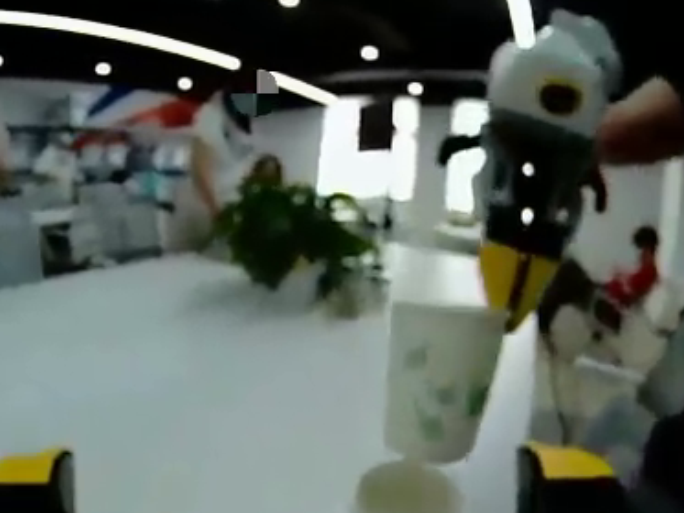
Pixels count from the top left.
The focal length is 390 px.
what depth is pixel (457, 92) at
(Unit: m) -> 4.86 m
what depth is pixel (121, 96) at
(Unit: m) -> 4.41 m
what depth is pixel (353, 101) at
(Unit: m) -> 5.41 m
what depth is pixel (349, 68) at
(Unit: m) -> 4.84 m
what depth is pixel (508, 469) at
(Unit: m) -> 0.39 m
what depth is pixel (129, 134) at
(Unit: m) -> 4.50 m
Between pixel (442, 198) and pixel (121, 96), how far is it? (Unit: m) -> 4.55 m
How far is pixel (457, 92) located from pixel (349, 68)? (Unit: m) -> 1.49 m
